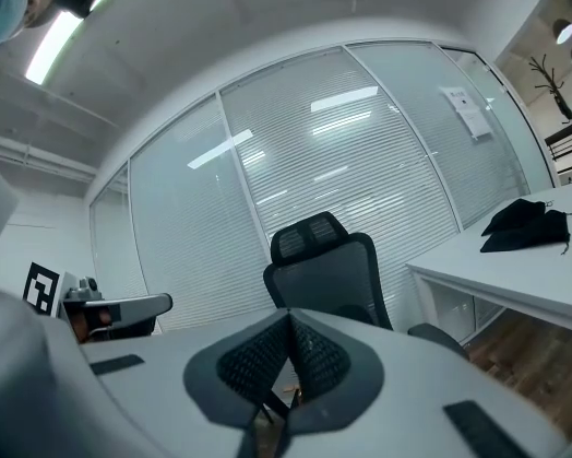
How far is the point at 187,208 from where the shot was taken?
1014mm

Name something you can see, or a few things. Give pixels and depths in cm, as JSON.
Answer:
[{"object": "chair", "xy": [329, 271], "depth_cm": 69.3}]

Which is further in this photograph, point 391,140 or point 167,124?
point 167,124

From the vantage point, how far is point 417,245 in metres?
0.734

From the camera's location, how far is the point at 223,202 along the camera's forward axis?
96.1cm

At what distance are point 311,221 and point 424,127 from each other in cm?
95.6

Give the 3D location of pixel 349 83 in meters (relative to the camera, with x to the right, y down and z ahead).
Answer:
(0.430, -0.984, 0.854)

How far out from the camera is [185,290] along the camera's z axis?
988 mm

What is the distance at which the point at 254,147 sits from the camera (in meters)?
0.942

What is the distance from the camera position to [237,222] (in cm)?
93.5

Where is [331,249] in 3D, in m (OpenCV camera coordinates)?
(0.200, 0.092, 0.711)

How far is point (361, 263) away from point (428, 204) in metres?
0.549

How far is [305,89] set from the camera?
909 millimetres

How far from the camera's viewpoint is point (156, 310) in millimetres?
141

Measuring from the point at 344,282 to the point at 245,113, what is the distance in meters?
1.196

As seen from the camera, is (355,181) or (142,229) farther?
(142,229)

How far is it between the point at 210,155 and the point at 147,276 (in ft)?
3.447

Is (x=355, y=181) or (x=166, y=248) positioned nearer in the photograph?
(x=355, y=181)
